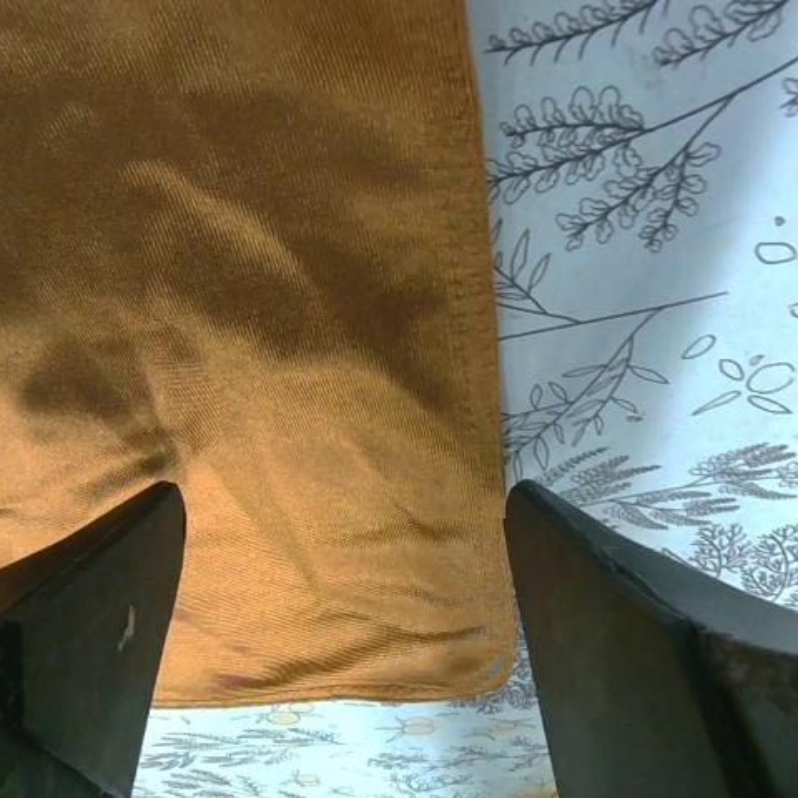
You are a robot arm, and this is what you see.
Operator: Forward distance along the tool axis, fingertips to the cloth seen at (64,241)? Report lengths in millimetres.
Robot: 11 millimetres.
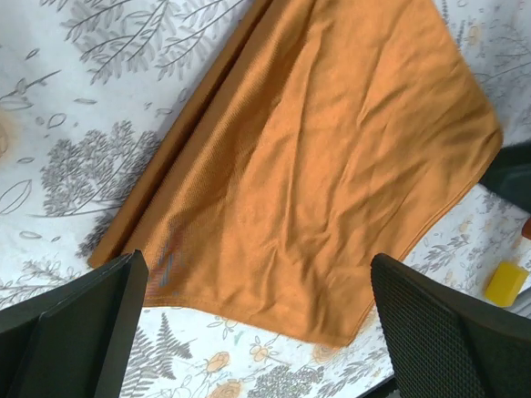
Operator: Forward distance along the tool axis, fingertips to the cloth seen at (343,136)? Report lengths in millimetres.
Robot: 118 millimetres.
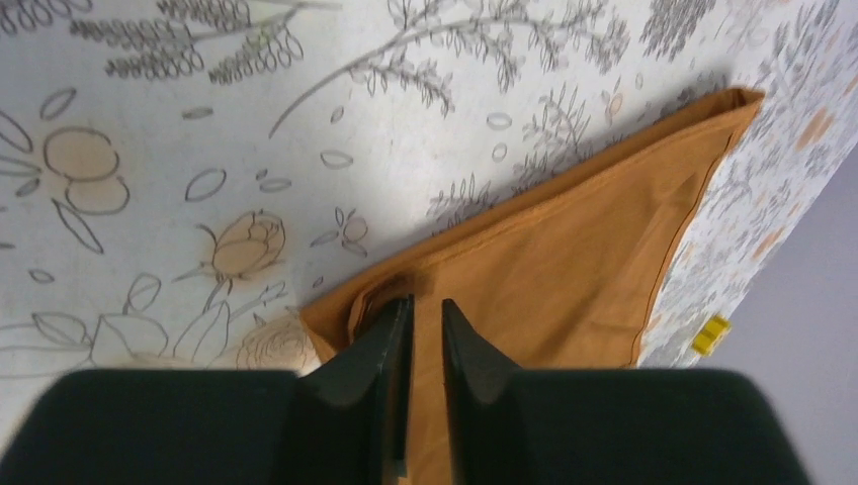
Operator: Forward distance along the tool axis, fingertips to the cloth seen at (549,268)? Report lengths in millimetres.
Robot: 36 millimetres.
